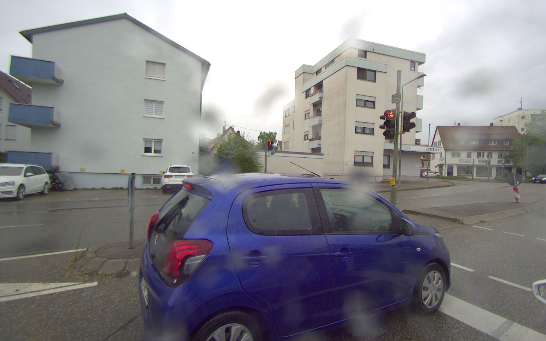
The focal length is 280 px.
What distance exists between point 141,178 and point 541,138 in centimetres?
6998

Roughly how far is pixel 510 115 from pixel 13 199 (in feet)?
302

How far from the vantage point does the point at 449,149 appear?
67867mm

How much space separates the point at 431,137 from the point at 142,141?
76276 millimetres

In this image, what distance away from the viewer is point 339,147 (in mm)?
29645

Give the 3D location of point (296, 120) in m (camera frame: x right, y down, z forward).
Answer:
(3.10, -7.36, 40.89)

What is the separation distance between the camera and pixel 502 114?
73.3m

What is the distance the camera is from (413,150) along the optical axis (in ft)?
114

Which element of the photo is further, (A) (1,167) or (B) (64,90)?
(B) (64,90)

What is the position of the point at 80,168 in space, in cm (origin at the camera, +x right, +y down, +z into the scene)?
(-1269, -25, 1829)

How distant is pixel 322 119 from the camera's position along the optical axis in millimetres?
33336

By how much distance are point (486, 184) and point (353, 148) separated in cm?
1667

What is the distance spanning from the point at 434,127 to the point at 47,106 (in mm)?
79996

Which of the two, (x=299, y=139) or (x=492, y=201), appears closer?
(x=492, y=201)

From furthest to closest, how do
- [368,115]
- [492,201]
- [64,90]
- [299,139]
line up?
[299,139] > [368,115] > [64,90] > [492,201]

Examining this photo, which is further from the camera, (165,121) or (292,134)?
(292,134)

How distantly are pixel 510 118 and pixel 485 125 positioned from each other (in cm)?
610

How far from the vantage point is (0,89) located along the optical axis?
29.4 meters

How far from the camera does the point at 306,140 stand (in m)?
37.5

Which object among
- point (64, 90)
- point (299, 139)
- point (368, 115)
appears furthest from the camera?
point (299, 139)

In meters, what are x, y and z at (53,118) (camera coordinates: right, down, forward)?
(-13.71, -3.21, 17.27)

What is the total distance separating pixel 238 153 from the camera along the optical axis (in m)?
16.9

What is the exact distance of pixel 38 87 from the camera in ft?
57.2
